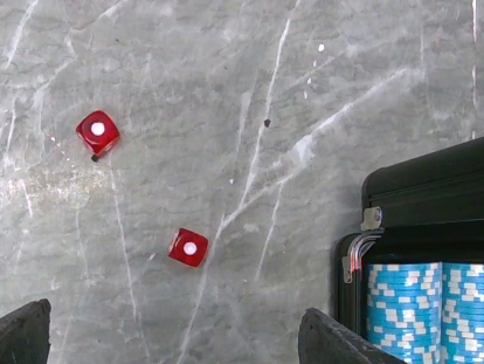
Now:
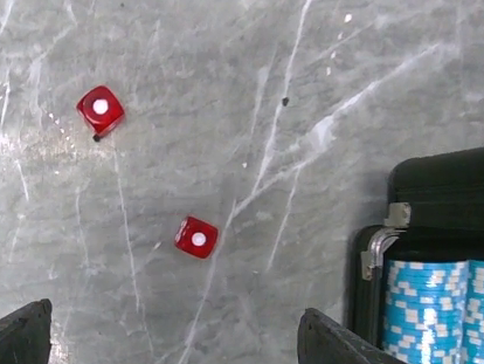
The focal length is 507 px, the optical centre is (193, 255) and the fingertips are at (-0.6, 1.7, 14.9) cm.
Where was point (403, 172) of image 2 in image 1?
[376, 178]
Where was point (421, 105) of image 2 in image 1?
[392, 124]
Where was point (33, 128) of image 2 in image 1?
[36, 150]
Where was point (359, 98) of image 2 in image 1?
[335, 119]
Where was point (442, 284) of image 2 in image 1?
[418, 284]
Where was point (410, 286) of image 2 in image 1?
[389, 287]
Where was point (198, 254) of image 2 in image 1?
[190, 263]
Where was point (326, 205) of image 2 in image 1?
[309, 217]
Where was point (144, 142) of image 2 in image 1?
[138, 162]
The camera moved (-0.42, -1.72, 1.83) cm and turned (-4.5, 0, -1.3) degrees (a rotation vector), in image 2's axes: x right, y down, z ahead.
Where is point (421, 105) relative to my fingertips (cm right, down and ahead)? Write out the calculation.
In image 1: (392, 124)
Lens distortion: small
With the camera's turn undone = (392, 124) rotated by (4.5, 0, 1.3) degrees = (400, 85)
Parallax in x = 400 - 421 = -21 px
Pixels from centre = 400 - 193 = 207 px
Depth = (focal length × move right - pixels from centre × move ahead) / parallax = (507 × (-0.42) - 207 × 1.83) / (-21) = (-212.94 - 378.81) / (-21) = -591.75 / (-21) = 28.2 cm
Right of the camera = (x - centre x) × depth / focal length = (421 - 193) × 28.2 / 507 = 12.7 cm
Down from the camera = (y - centre y) × depth / focal length = (105 - 255) × 28.2 / 507 = -8.3 cm
Offset = (right, down, depth) - fingertips = (12.7, -8.3, 28.2) - (-0.6, 1.7, 14.9) = (13.3, -10.0, 13.3) cm
Between the fingers? no
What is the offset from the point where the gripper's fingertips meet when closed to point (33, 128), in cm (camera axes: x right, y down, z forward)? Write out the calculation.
In image 1: (36, 150)
Lens distortion: small
With the camera's turn undone = (36, 150) rotated by (4.5, 0, 1.3) degrees = (36, 104)
Parallax in y = 104 - 128 = -24 px
Pixels from centre = 104 - 255 = -151 px
Depth = (focal length × move down - pixels from centre × move ahead) / parallax = (507 × (-1.72) - (-151) × 1.83) / (-24) = (-872.04 - (-276.33)) / (-24) = -595.71 / (-24) = 24.8 cm
Right of the camera = (x - centre x) × depth / focal length = (33 - 193) × 24.8 / 507 = -7.8 cm
Down from the camera = (y - centre y) × depth / focal length = (128 - 255) × 24.8 / 507 = -6.2 cm
Offset = (right, down, depth) - fingertips = (-7.8, -6.2, 24.8) - (-0.6, 1.7, 14.9) = (-7.2, -7.9, 9.9) cm
Between the fingers? no
